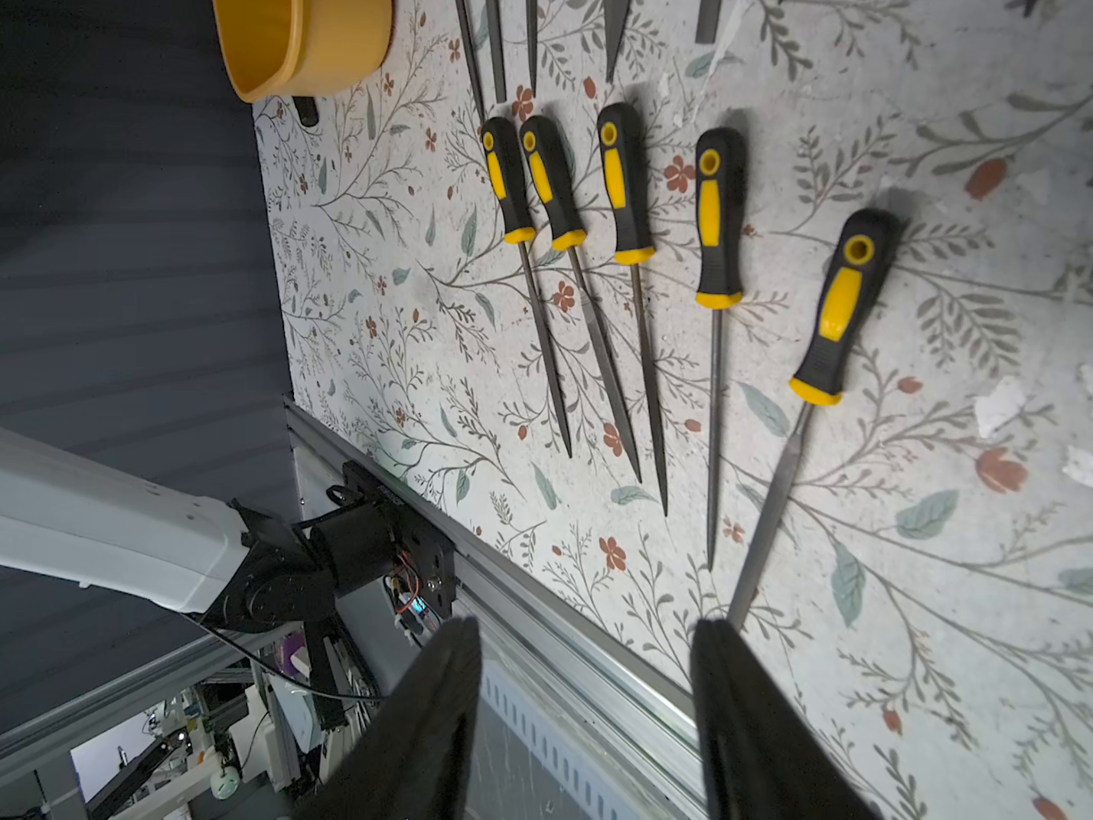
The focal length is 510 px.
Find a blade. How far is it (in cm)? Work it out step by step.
Pixel: (589, 305)
Opposite edges: (571, 248), (639, 481)
Size in pixels = sqrt((639 - 571)^2 + (481 - 248)^2) = 243 px
True size: about 11.4 cm
Depth = focal length * true size / size in pixels = 510 * 11.4 / 243 = 23.9 cm
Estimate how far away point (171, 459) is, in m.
0.607
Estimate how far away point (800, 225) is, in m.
0.184
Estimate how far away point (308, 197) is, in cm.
49.7
